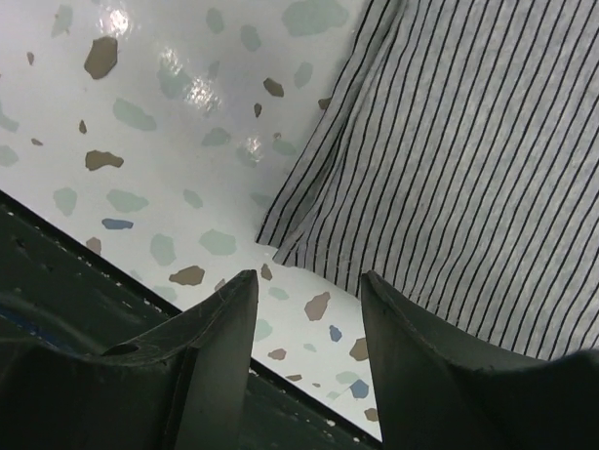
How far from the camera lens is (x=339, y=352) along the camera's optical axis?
0.231 metres

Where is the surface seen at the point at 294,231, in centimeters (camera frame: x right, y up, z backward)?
(-0.3, -0.4, -20.2)

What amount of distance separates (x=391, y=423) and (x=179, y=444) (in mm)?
52

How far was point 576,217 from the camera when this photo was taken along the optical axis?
0.625ft

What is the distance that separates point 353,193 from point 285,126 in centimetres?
4.7

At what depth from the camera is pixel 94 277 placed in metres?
0.215

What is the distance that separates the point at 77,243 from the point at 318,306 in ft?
0.447

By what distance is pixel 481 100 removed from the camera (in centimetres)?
17.4

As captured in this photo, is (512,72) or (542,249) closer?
(512,72)

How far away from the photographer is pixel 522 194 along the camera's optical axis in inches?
7.51

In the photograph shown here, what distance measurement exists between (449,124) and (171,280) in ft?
0.547

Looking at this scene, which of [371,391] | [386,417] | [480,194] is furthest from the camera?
[371,391]

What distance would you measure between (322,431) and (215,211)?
16.6 centimetres

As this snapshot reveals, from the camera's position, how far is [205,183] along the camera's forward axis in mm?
194

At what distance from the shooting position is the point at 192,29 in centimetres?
16.9

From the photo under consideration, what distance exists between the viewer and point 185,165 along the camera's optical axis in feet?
0.628

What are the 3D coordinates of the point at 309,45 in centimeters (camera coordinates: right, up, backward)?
(0.5, 7.9, -16.9)

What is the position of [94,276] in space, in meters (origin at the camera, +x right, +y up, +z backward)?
(-0.114, -0.029, -0.215)

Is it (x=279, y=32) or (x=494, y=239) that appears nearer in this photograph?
(x=279, y=32)

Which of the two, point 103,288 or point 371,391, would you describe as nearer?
point 103,288

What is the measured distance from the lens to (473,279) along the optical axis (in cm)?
20.8

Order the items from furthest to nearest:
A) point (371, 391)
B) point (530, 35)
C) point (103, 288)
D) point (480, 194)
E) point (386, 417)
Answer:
point (371, 391)
point (103, 288)
point (480, 194)
point (530, 35)
point (386, 417)

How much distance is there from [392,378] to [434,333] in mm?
18
